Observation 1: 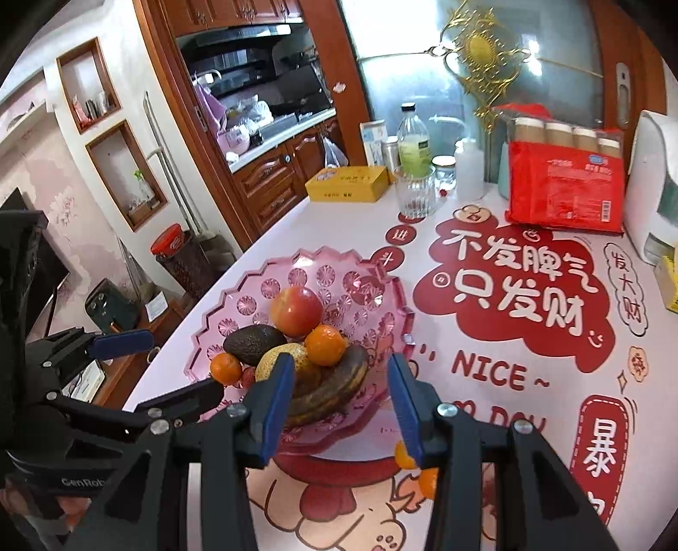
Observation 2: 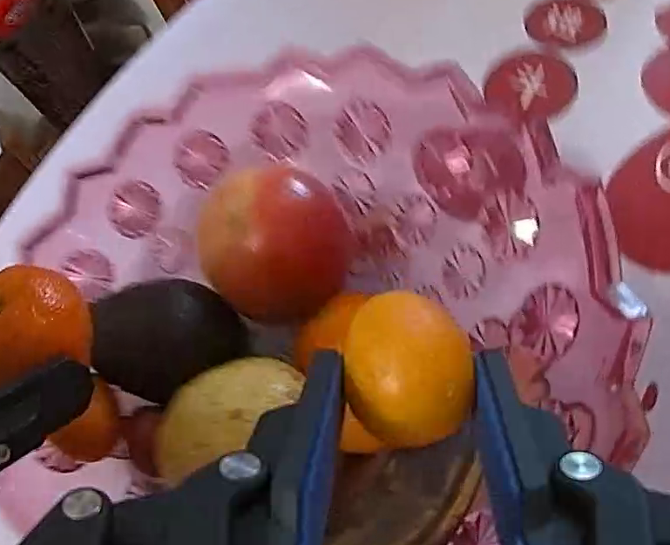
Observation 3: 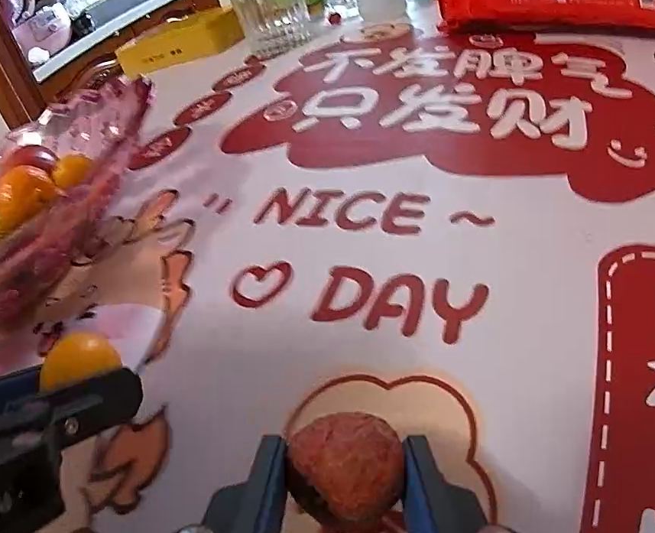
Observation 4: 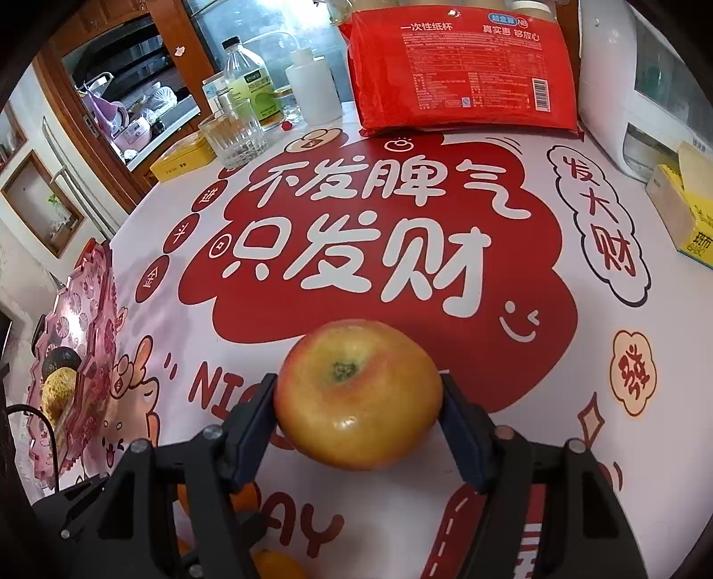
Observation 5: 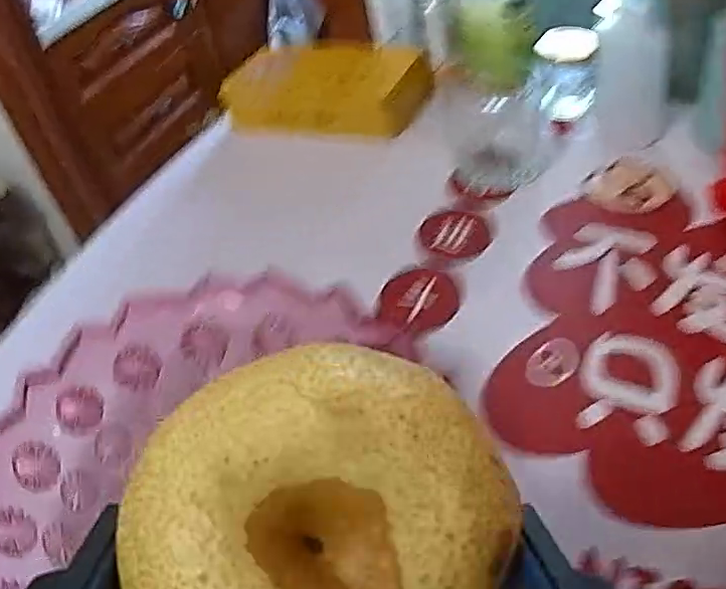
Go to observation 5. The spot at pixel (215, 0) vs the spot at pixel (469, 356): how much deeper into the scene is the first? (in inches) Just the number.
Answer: 45.7
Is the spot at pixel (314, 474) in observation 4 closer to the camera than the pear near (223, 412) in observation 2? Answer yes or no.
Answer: yes
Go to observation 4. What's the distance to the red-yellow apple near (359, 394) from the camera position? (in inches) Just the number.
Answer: 3.3
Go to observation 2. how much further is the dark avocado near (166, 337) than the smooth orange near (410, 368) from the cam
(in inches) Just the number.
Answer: 4.0
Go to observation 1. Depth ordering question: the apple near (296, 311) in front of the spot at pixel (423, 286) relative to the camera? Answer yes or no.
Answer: yes
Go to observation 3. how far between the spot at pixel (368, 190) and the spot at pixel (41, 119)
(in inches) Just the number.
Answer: 12.3
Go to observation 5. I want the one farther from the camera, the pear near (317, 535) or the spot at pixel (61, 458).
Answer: spot at pixel (61, 458)
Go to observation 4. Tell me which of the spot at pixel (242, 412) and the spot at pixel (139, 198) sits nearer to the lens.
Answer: spot at pixel (242, 412)
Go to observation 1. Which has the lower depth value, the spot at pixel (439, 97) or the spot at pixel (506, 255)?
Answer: spot at pixel (506, 255)
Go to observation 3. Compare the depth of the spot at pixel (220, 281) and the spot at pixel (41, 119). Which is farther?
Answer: spot at pixel (41, 119)
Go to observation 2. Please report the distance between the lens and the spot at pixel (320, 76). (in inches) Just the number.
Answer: 9.5
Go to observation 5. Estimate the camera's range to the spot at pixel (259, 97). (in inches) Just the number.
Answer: 22.5
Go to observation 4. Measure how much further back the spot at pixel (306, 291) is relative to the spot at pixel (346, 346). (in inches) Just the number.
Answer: 3.2
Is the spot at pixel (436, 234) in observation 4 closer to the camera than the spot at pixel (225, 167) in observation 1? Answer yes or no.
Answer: yes
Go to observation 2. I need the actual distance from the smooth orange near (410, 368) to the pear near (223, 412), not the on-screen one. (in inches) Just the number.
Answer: 3.5
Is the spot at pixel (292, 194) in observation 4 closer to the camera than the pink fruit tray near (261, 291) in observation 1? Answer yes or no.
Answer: yes
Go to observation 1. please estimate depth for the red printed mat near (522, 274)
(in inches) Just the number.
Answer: 13.1
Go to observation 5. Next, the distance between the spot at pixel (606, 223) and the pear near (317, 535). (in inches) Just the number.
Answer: 16.0
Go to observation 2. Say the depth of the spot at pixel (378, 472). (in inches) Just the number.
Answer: 6.7
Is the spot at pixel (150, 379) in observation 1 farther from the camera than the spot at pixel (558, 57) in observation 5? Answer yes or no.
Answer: no
